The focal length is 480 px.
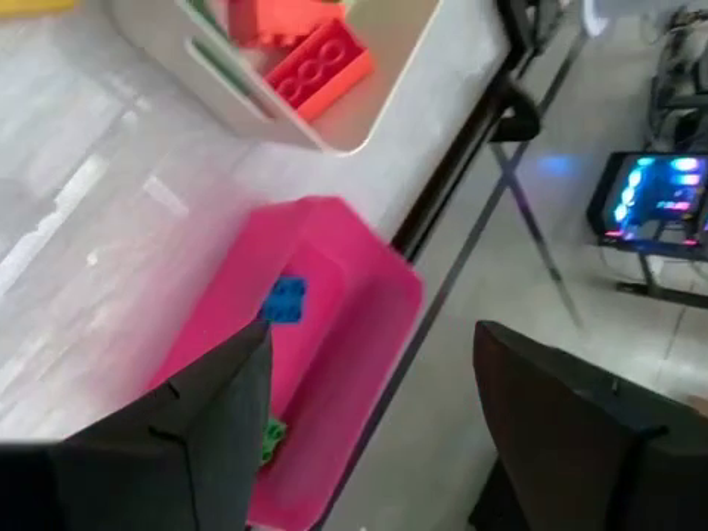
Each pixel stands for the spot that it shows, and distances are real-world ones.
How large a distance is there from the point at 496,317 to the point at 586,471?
7.639 ft

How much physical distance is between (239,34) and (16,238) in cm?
16.2

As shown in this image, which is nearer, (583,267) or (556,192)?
(556,192)

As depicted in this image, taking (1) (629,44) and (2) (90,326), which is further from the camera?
(1) (629,44)

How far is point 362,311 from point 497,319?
2072 mm

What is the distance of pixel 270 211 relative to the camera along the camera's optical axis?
298 mm

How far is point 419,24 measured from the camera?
0.948 feet

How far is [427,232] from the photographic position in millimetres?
424

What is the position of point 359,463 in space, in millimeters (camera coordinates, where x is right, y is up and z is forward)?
(16, -728, 1765)

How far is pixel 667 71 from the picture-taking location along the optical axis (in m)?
3.335

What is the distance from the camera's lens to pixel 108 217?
0.822ft

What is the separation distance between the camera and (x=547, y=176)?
2.415 m

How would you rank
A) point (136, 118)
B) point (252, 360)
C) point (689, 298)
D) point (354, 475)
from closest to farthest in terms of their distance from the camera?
point (252, 360) < point (136, 118) < point (354, 475) < point (689, 298)

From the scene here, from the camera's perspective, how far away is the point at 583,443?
7.0cm

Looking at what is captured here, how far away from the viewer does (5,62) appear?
207 mm

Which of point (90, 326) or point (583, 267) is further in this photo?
point (583, 267)

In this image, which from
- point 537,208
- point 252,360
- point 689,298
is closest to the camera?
point 252,360

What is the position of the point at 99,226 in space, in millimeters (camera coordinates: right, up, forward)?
(-137, 21, 248)

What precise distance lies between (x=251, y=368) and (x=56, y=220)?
0.203 metres

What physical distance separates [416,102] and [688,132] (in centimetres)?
385.9

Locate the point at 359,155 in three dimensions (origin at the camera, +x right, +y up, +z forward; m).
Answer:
(0.003, 0.085, 0.374)

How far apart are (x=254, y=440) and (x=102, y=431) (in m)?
0.035

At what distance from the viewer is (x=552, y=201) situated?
2501 mm
